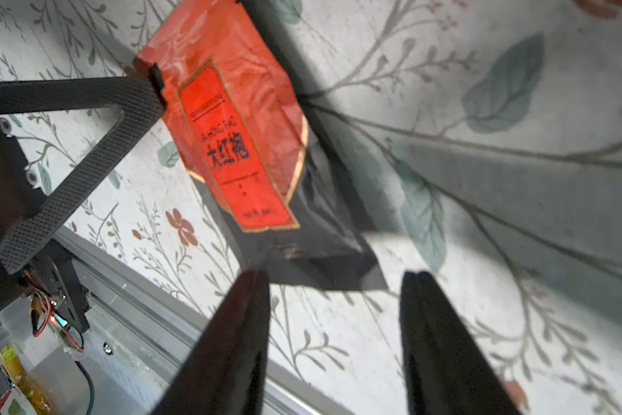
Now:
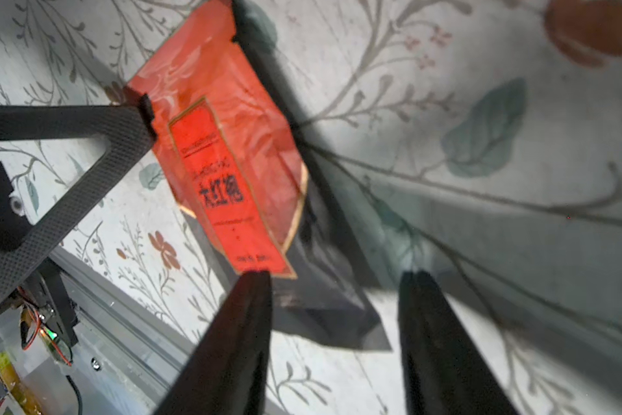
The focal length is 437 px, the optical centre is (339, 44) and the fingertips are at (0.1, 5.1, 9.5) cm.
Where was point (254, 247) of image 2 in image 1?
[259, 202]
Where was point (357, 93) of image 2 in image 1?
[380, 57]
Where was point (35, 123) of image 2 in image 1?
[49, 95]
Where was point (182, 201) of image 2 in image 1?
[192, 167]
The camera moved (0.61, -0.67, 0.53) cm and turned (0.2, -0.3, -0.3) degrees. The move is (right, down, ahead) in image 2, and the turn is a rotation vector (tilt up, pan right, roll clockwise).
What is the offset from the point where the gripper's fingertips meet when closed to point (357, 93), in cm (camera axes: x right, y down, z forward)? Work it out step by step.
In image 1: (380, 57)
Lens distortion: small
Without the rotation = (380, 57) rotated by (-0.2, 0.3, 0.3) degrees = (382, 59)
Shift in y = 59 - 93 = -34 px
Pixels from centre = 59 - 44 = 15 px
Depth = (focal length · move down - pixels from centre · move ahead) / shift = (437 · (-0.67) - 15 · 0.53) / (-34) = (-292.79 - 7.95) / (-34) = -300.74 / (-34) = 8.8 cm
Right of the camera = (x - centre x) · depth / focal length = (357 - 339) · 8.8 / 437 = 0.4 cm
Down from the camera = (y - centre y) · depth / focal length = (93 - 44) · 8.8 / 437 = 1.0 cm
From the fingertips = (right, down, depth) - fingertips = (0.4, 1.0, 8.8) - (0.1, 5.1, 9.5) = (0.3, -4.1, -0.7) cm
Would closing now pinch that exact spot? no
